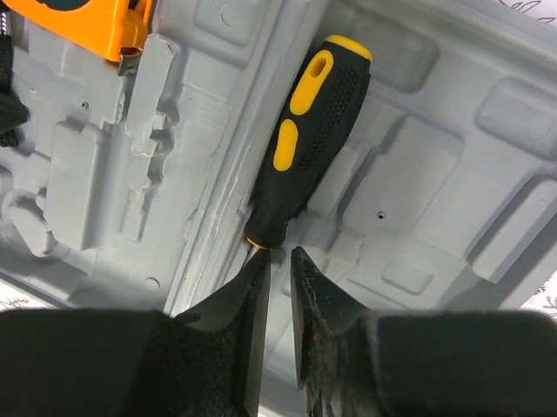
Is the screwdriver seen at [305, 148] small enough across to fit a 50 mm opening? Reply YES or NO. YES
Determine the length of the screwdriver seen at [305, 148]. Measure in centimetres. roughly 8 cm
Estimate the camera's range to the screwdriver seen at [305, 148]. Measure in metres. roughly 0.12 m
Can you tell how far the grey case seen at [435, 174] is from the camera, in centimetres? roughly 13 cm
